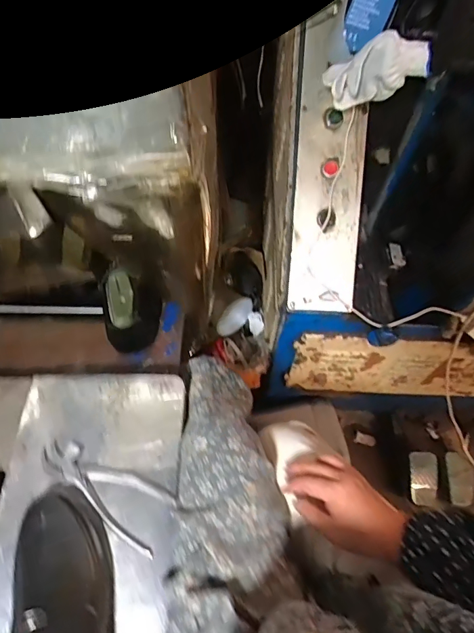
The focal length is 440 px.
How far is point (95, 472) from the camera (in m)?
0.562
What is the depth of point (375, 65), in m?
0.613
